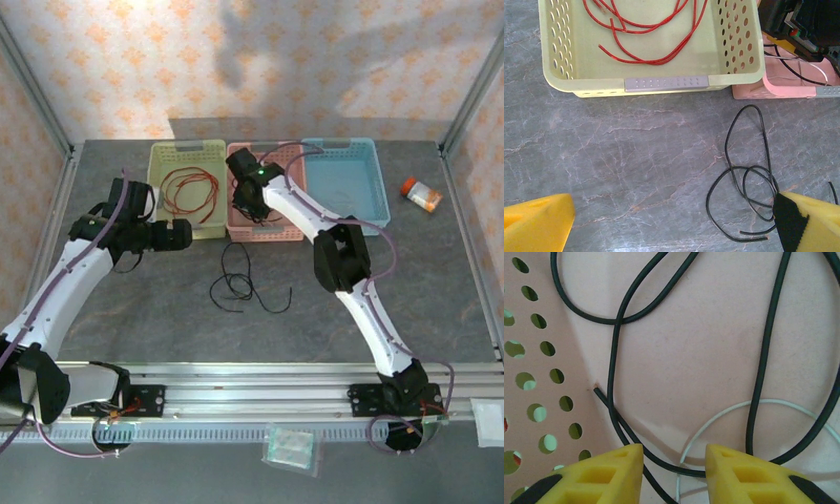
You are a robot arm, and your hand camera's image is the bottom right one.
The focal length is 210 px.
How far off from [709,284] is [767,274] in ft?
0.084

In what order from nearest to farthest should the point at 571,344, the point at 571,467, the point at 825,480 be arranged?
the point at 571,467 < the point at 825,480 < the point at 571,344

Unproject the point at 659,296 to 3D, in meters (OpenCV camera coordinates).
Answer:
(-0.007, -0.040, 0.102)

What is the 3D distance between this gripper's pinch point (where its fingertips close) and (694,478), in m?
0.028

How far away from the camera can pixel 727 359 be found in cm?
9.8

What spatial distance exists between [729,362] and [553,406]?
87 millimetres

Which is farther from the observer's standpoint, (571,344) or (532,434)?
(571,344)

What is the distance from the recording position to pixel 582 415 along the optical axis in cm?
11.1

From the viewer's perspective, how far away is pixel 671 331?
0.343 ft

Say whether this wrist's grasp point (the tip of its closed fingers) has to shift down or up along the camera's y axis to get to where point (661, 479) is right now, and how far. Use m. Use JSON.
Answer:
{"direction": "down", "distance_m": 0.023}

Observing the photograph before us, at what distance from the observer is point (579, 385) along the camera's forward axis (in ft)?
0.376

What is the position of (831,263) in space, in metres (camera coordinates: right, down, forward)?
(0.062, -0.045, 0.081)

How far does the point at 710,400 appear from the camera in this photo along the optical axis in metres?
0.103

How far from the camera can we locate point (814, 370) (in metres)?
0.089

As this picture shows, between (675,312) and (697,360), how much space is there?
0.027 metres

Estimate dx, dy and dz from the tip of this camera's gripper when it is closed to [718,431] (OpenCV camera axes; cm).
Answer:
(2.2, -0.7, 1.0)

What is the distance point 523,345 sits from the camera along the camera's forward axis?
0.093 metres

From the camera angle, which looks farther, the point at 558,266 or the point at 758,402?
the point at 558,266

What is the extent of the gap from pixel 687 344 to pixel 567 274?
3.22 inches

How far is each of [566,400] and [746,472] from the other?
9.3 cm

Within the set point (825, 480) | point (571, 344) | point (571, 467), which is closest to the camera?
point (571, 467)

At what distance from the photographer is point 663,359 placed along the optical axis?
0.107 m

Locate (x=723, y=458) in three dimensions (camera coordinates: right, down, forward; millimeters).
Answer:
(18, 30, 75)

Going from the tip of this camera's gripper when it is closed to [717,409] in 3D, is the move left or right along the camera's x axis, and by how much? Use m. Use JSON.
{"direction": "right", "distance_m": 0.021}

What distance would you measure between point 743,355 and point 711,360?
15 mm

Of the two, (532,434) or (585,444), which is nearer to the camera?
(532,434)

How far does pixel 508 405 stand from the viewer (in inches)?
3.19
